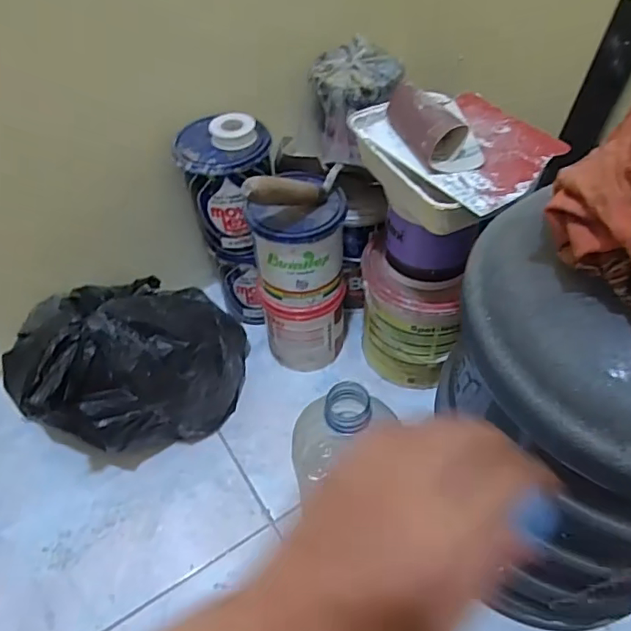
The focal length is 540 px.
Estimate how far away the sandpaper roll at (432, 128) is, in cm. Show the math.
Opposite edges: (389, 100), (460, 150)
Actual span ≈ 8.1 cm
Span in the image = √((460 − 389)² + (150 − 100)²) = 87 px
Depth = focal length × actual span ÷ span in the image = 540 × 8.1 ÷ 87 = 50.3 cm
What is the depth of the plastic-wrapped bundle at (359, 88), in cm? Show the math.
Opposite edges: (357, 36), (356, 165)
Actual span ≈ 15.7 cm
Span in the image = √((357 − 356)² + (165 − 36)²) = 129 px
Depth = focal length × actual span ÷ span in the image = 540 × 15.7 ÷ 129 = 65.7 cm
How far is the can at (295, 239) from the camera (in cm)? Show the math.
Opposite edges: (338, 187), (287, 306)
Actual span ≈ 15.0 cm
Span in the image = √((338 − 287)² + (306 − 187)²) = 129 px
Depth = focal length × actual span ÷ span in the image = 540 × 15.0 ÷ 129 = 62.8 cm
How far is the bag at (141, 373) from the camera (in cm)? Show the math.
Opposite edges: (1, 359), (246, 359)
Actual span ≈ 28.1 cm
Span in the image = 246 − 1 = 245 px
Depth = focal length × actual span ÷ span in the image = 540 × 28.1 ÷ 245 = 61.9 cm
